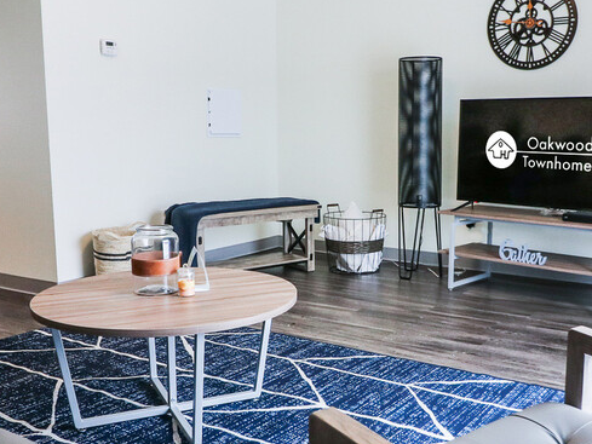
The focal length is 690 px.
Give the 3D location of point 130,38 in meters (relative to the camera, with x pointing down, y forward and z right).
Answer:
(-1.22, 4.75, -1.08)

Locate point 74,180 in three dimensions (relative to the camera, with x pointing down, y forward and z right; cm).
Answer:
(-25, 445, -136)

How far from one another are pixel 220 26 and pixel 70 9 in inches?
53.5

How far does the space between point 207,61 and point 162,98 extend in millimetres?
554

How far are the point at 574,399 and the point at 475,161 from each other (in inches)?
125

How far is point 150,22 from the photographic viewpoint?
4.89 metres

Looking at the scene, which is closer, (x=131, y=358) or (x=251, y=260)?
(x=131, y=358)

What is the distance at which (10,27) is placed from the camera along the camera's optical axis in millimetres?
4395

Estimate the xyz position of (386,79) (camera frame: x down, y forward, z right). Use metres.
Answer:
(-1.11, 5.36, 0.72)

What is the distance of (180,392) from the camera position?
2777 millimetres

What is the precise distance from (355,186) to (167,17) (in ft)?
6.22

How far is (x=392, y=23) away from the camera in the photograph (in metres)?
5.29

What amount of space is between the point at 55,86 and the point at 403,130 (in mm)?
2244

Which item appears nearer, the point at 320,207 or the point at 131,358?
the point at 131,358

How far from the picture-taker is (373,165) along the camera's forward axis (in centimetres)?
548

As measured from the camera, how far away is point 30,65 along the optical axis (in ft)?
14.2

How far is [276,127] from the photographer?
19.9 ft

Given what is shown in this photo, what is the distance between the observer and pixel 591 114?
4058 millimetres

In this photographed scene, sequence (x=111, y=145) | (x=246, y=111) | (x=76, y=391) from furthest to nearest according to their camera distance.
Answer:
(x=246, y=111)
(x=111, y=145)
(x=76, y=391)

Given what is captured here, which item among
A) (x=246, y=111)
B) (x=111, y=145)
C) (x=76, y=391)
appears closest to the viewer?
(x=76, y=391)

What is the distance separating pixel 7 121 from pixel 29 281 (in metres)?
1.02

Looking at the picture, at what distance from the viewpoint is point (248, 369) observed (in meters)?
3.05
